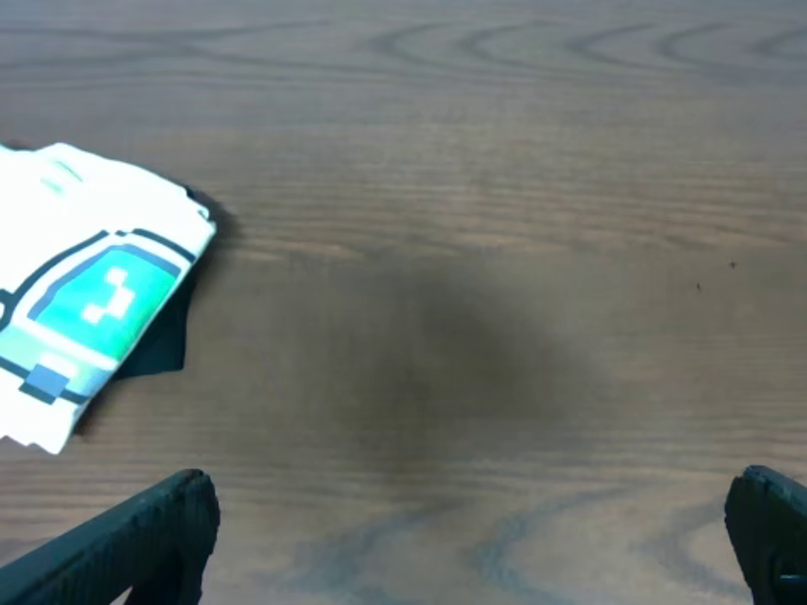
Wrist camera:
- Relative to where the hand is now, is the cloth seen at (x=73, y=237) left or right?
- Left.
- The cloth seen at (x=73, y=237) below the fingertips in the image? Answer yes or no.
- No.
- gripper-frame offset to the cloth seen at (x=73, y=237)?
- Left by 0.246 m, down by 0.037 m, forward by 0.243 m.
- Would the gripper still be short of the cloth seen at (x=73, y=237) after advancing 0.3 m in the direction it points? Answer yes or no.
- No.
